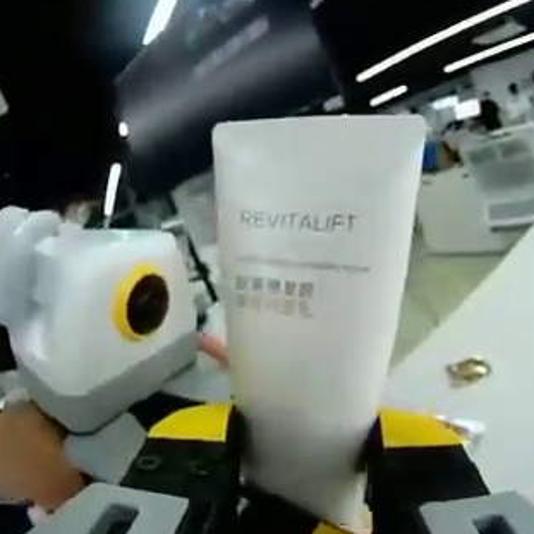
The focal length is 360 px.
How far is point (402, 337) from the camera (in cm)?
210.1
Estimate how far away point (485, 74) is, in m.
4.189
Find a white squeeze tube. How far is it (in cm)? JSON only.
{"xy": [316, 193], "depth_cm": 7.4}
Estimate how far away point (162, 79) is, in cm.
71.9
